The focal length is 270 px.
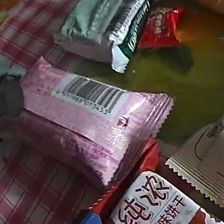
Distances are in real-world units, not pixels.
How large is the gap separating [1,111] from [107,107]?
54 mm

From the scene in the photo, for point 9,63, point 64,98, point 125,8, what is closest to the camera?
point 64,98

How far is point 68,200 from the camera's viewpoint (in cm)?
15.6

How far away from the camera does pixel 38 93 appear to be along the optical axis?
150 millimetres

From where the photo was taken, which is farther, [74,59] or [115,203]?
[74,59]

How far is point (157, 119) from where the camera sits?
142 millimetres

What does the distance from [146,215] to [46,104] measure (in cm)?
7.8

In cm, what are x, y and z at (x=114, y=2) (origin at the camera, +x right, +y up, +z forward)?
(-0.3, 7.7, 18.0)

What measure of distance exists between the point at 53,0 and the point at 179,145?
19.7 cm

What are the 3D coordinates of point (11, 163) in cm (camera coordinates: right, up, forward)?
(-7.6, -3.4, 18.1)

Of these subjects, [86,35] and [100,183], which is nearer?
[100,183]

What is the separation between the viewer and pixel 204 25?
0.180 metres

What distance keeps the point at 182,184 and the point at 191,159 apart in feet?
0.046

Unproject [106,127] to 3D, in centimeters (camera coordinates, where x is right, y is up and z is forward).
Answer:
(-0.3, -0.8, 13.2)

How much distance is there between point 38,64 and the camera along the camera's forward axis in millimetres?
166

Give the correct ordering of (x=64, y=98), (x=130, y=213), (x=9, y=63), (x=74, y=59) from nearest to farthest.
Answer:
(x=130, y=213)
(x=64, y=98)
(x=74, y=59)
(x=9, y=63)

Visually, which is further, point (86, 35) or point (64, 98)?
point (86, 35)

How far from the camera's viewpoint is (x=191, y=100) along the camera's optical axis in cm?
15.8

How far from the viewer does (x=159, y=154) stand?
14.2 cm

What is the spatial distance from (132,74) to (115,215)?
9.7 cm

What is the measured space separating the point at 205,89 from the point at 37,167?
12.2cm

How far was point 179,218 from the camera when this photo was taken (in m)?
0.109

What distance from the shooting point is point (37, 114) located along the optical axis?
0.143 m
